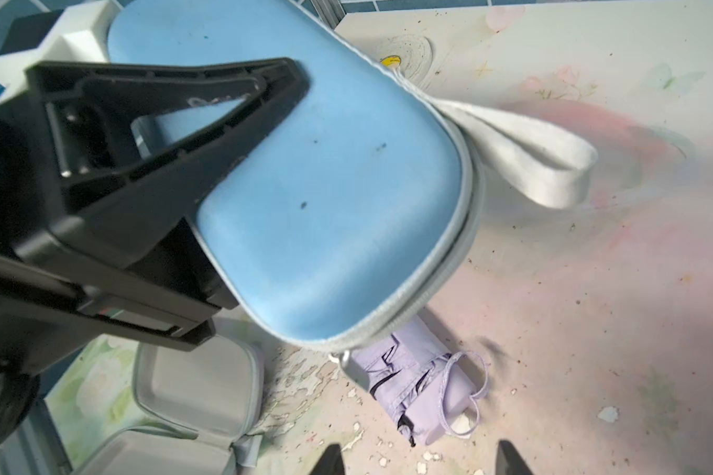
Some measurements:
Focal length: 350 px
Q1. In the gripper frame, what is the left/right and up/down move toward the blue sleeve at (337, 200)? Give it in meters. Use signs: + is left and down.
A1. 0.022, -0.054

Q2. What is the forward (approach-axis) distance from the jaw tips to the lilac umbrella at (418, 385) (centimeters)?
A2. 12.6

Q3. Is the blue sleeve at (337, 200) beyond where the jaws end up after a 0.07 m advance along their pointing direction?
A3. No

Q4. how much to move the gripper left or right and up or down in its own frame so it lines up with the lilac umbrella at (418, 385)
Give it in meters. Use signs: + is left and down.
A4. -0.005, 0.105

